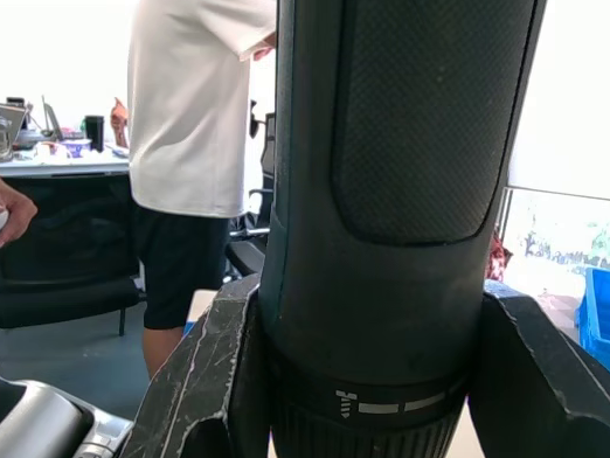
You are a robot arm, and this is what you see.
Which is the closer of the two, pixel (113, 435) or the person near (203, 97)?
A: pixel (113, 435) B: the person near (203, 97)
-> A
Depth estimate for pixel (159, 288), please.
A: 150cm B: 72cm C: 103cm
-> C
Checking: how far is pixel (394, 252) from my camera right now?
A: 3cm B: 13cm C: 25cm D: 6cm
-> D
Now find how far the person near (203, 97) is from pixel (383, 409).
A: 51cm B: 94cm
-> B
Could you work out the distance between pixel (397, 337) and pixel (490, 307)?
A: 4cm B: 2cm
-> B
How far into the scene is pixel (383, 409), counting from the camera?
A: 33cm B: 15cm C: 7cm
-> C
